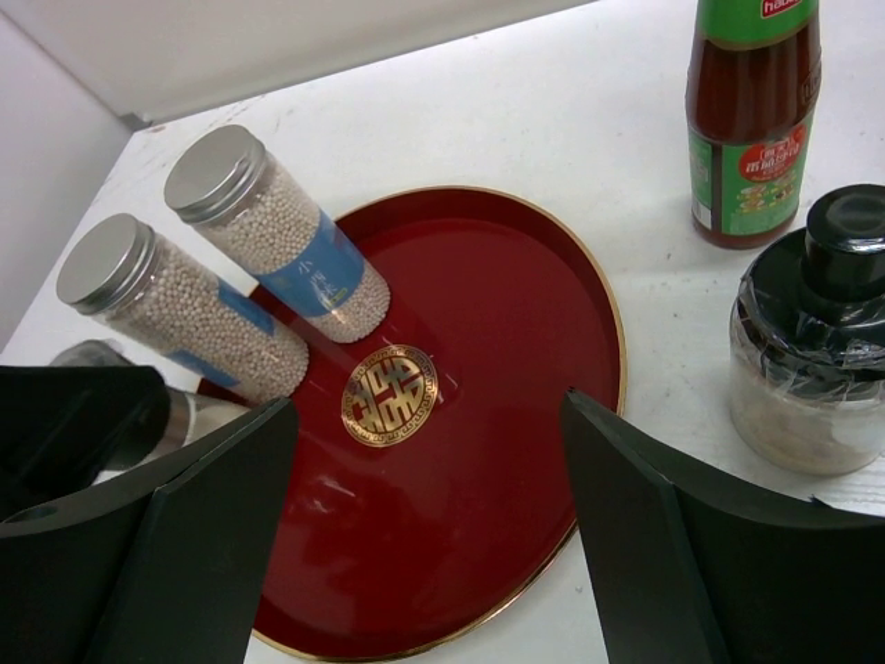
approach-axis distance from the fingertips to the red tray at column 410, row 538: 2.7 cm
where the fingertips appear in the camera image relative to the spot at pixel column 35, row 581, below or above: above
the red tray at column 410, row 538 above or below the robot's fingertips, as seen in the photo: below
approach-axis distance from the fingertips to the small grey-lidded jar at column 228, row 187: 14.7 cm
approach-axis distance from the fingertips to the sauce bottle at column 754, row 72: 13.2 cm
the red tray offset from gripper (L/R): 1.4 cm left
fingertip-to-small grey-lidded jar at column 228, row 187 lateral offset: 10.0 cm left
